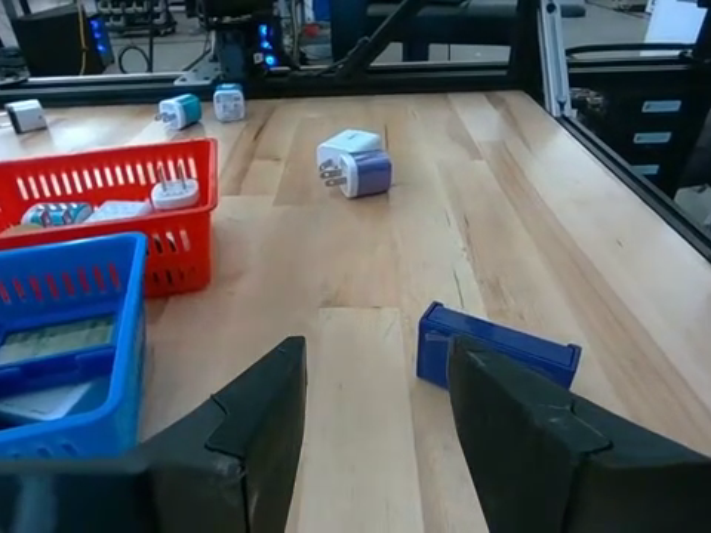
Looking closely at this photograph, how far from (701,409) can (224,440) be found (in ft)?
0.721

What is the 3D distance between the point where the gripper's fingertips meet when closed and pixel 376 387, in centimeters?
11.3

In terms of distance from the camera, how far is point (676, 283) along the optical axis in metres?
0.276

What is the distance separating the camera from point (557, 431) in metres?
0.065

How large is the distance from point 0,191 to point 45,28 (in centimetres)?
492.5

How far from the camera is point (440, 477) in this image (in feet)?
0.592

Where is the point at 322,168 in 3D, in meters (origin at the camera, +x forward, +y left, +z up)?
(0.402, 0.028, 0.082)

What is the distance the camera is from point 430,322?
0.668 ft

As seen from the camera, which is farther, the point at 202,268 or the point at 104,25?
the point at 104,25

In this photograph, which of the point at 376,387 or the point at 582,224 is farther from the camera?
the point at 582,224

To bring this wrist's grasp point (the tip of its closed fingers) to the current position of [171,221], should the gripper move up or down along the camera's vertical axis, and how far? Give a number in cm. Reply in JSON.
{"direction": "up", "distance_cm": 4.3}

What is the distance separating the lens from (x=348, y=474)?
0.182 metres

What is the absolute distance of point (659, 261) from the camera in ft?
0.965

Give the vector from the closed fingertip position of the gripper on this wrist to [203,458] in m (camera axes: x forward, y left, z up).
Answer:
(-0.054, 0.024, -0.002)

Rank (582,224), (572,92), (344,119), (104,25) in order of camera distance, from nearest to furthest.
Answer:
(582,224) < (344,119) < (572,92) < (104,25)

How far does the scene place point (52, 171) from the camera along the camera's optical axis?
0.313 meters

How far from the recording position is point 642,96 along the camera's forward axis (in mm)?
617

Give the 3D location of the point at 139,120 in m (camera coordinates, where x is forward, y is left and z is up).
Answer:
(0.565, 0.260, 0.175)

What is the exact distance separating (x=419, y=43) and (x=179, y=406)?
0.834 m

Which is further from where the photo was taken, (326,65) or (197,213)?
(326,65)

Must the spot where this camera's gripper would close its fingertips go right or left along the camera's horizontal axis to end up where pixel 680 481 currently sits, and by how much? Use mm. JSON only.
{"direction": "right", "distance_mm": 25}

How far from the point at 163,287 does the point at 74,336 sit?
2.88 inches

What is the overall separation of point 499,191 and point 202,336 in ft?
0.829

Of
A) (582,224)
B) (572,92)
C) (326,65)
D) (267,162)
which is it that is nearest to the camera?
(582,224)

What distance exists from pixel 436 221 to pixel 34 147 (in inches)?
17.27

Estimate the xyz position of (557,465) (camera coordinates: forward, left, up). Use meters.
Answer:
(0.064, -0.027, -0.027)

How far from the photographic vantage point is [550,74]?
21.54 inches
